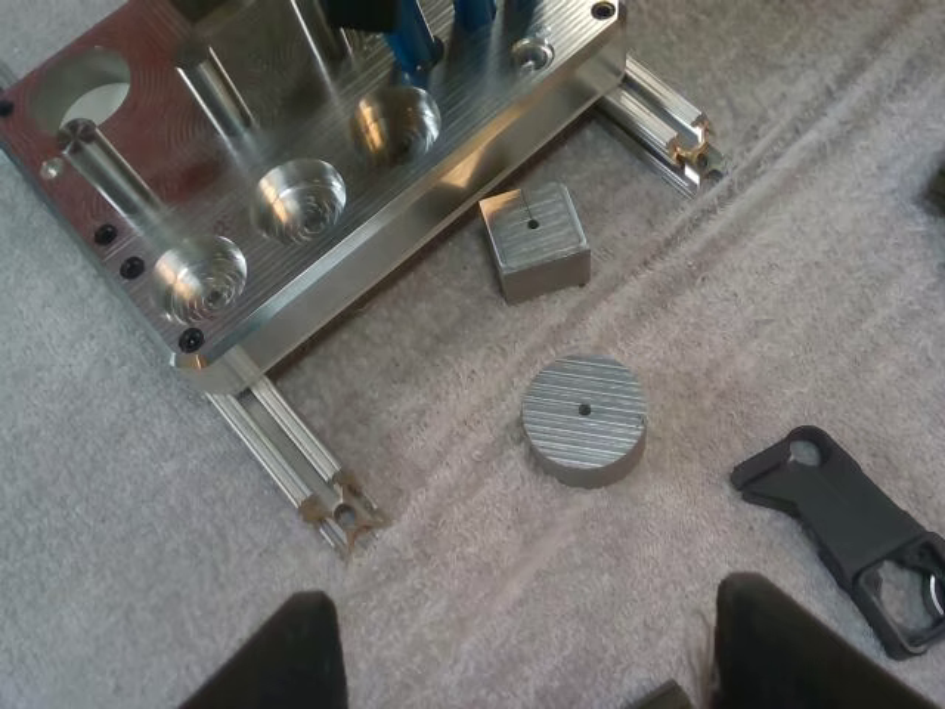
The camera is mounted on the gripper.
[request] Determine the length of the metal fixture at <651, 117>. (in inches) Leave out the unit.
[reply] 2.4
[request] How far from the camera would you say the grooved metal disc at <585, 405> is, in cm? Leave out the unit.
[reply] 35.7
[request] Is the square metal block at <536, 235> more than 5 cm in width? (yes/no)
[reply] No
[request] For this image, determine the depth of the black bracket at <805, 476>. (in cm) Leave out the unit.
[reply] 35.1
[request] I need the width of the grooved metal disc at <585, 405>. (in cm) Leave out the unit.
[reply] 4.8
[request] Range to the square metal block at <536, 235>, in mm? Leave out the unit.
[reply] 389
